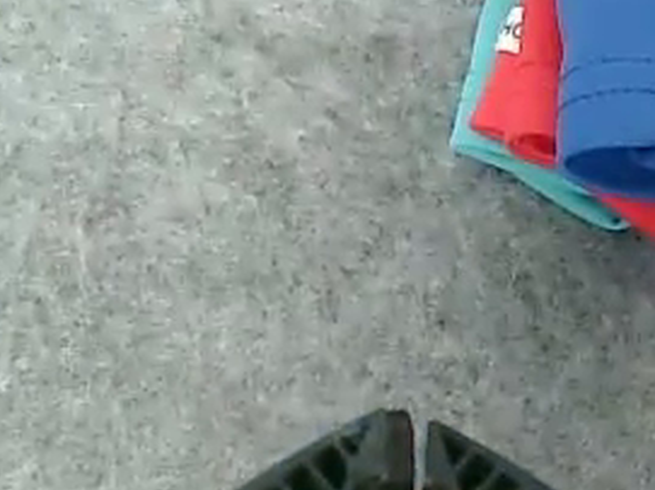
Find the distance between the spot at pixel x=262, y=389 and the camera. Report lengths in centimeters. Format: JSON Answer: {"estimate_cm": 23.9}
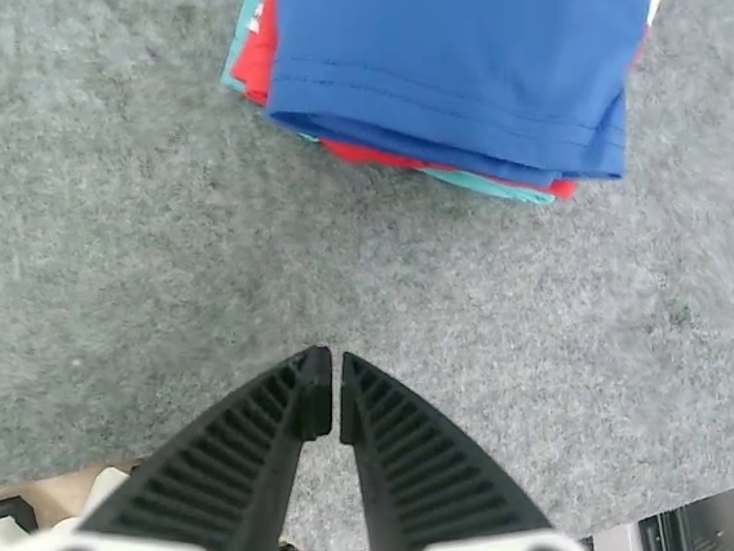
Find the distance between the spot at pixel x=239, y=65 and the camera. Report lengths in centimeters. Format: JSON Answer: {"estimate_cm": 21.3}
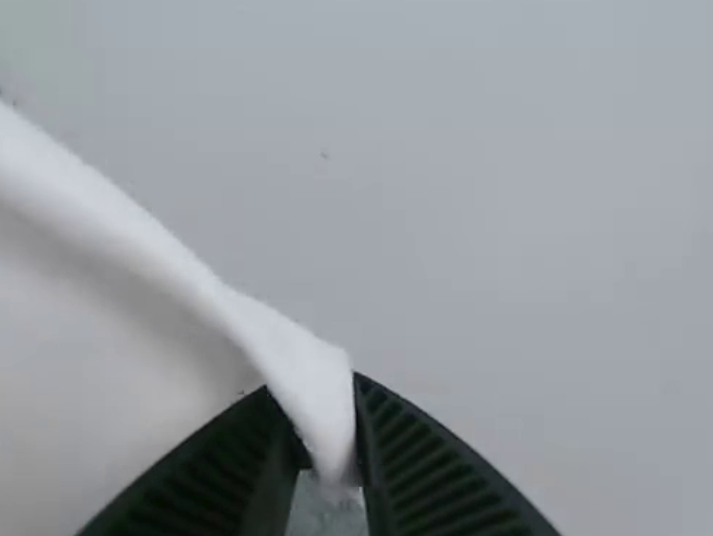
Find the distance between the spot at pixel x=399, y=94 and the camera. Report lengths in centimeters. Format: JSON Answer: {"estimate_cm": 30.4}
